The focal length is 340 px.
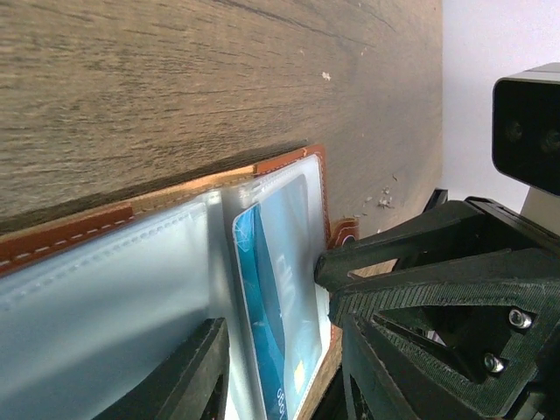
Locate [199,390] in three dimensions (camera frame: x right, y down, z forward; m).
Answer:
(-0.016, 0.035, 0.067)

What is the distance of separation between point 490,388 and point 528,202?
3.38 inches

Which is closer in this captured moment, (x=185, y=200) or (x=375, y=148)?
(x=185, y=200)

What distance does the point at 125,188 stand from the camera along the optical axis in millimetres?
76

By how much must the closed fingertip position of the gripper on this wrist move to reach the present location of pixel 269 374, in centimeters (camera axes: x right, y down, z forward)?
(-0.5, 1.7, 1.5)

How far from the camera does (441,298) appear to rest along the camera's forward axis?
11.6 centimetres

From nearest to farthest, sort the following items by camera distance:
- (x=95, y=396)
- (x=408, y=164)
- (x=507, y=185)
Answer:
(x=95, y=396)
(x=408, y=164)
(x=507, y=185)

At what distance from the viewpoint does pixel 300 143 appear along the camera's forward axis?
14.7cm

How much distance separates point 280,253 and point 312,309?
0.140ft

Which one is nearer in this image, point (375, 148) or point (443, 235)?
point (443, 235)

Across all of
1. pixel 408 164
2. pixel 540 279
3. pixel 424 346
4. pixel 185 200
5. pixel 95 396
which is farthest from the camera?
pixel 408 164

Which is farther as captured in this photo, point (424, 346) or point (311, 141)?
point (311, 141)

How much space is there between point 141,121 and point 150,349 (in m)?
0.052

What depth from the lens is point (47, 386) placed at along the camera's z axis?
5.7 cm

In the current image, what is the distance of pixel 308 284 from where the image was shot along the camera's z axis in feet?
0.454

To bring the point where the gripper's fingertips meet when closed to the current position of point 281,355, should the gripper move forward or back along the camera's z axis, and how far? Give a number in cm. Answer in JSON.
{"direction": "forward", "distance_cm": 1.9}

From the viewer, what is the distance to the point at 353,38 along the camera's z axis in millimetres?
199

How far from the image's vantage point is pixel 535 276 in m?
0.110

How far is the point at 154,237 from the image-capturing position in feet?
0.245

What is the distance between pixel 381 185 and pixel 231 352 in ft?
0.630

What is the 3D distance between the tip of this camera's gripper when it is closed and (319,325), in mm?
61

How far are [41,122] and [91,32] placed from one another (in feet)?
0.072

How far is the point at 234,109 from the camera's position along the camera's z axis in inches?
4.25

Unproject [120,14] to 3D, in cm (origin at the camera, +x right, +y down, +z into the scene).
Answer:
(-3.6, -4.3, 7.4)

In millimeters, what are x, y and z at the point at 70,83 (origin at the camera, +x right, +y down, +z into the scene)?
(-41, -25, 66)

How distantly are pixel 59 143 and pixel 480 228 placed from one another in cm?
16.1

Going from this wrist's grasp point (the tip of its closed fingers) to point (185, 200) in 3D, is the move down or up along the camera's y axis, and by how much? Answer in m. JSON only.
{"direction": "up", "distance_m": 0.038}
